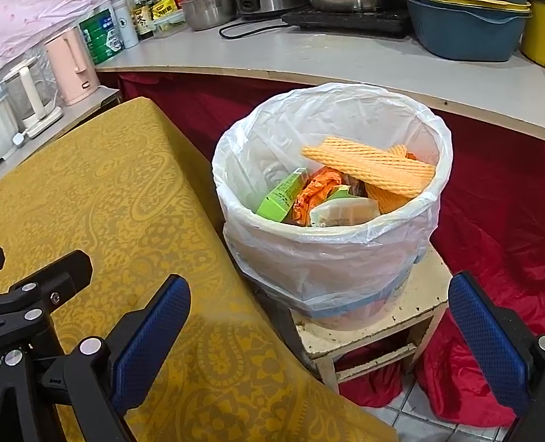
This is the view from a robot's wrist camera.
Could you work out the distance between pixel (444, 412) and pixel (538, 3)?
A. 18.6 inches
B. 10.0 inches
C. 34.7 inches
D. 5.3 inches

C

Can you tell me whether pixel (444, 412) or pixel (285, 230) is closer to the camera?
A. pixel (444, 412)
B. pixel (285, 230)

B

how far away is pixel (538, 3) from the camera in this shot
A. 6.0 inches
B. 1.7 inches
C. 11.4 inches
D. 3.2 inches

C

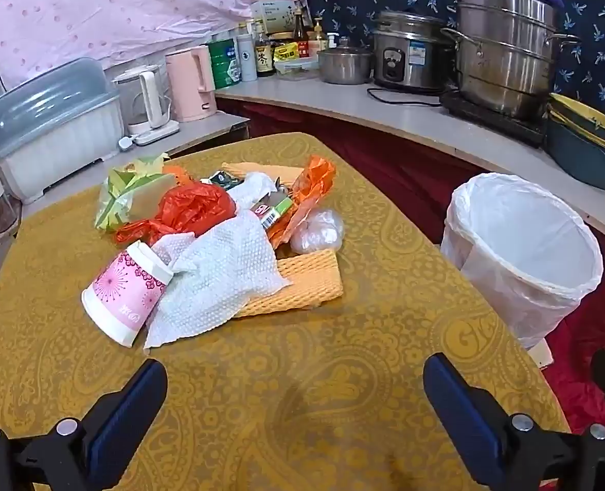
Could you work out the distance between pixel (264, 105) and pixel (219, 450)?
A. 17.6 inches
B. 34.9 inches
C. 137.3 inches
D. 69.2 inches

B

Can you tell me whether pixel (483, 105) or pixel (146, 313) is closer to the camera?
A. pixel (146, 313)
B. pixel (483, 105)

A

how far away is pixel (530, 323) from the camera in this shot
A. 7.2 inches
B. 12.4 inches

B

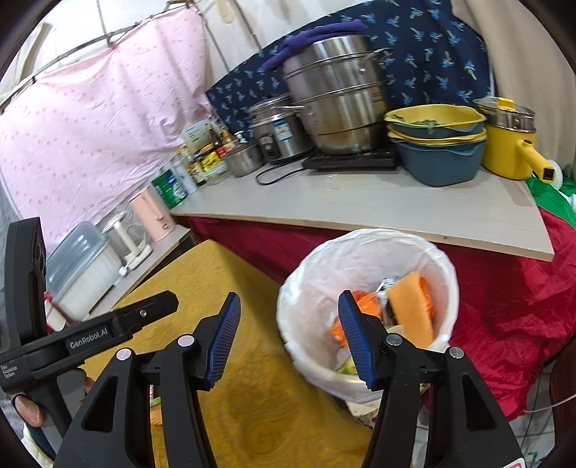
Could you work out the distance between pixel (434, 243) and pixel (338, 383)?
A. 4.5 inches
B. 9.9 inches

B

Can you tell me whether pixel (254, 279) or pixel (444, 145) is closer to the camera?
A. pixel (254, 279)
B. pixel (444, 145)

B

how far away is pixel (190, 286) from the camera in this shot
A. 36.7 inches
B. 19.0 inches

B

